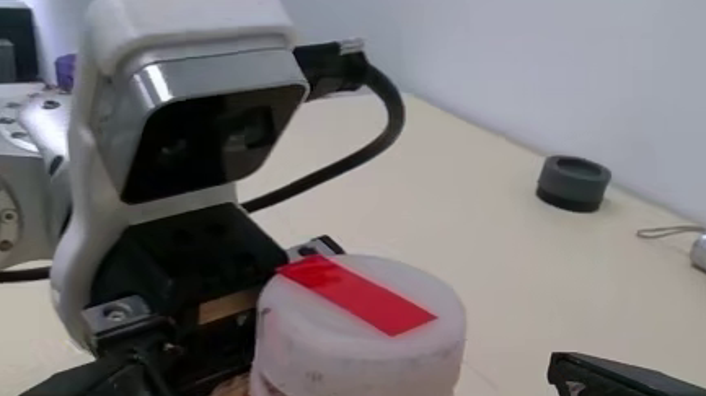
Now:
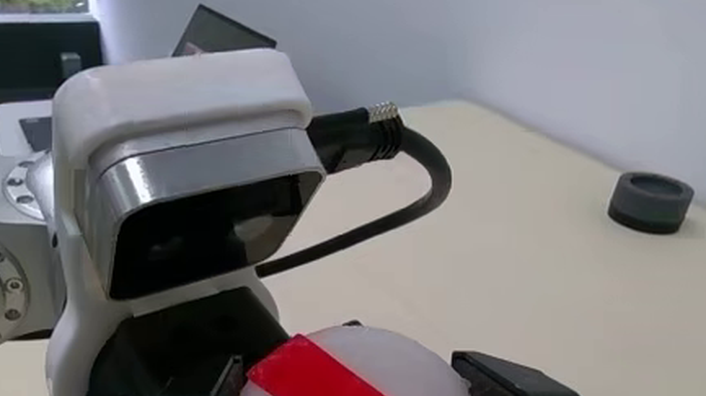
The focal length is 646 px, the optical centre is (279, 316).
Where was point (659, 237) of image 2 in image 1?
[580, 214]
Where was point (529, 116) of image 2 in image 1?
[461, 106]
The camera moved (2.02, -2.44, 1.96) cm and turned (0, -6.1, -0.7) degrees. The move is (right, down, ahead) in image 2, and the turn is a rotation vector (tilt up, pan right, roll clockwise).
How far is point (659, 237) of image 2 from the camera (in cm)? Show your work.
In image 1: (580, 214)
Lens distortion: small
Corrected for the turn = (580, 214) rotated by (0, 6.1, 0.7) degrees = (670, 212)
Parallax in y = 212 - 237 = -25 px
Pixels from centre = 212 - 316 = -104 px
Depth = (focal length * move down - pixels from centre * move ahead) / parallax = (646 * (-2.44) - (-104) * 1.96) / (-25) = (-1576.24 - (-203.84)) / (-25) = -1372.4 / (-25) = 54.9 cm
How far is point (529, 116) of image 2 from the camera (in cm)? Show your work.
In image 1: (461, 106)
Lens distortion: small
Corrected for the turn = (461, 106) rotated by (0, 6.1, 0.7) degrees = (541, 101)
Parallax in y = 101 - 116 = -15 px
Pixels from centre = 101 - 316 = -215 px
Depth = (focal length * move down - pixels from centre * move ahead) / parallax = (646 * (-2.44) - (-215) * 1.96) / (-15) = (-1576.24 - (-421.4)) / (-15) = -1154.84 / (-15) = 77.0 cm
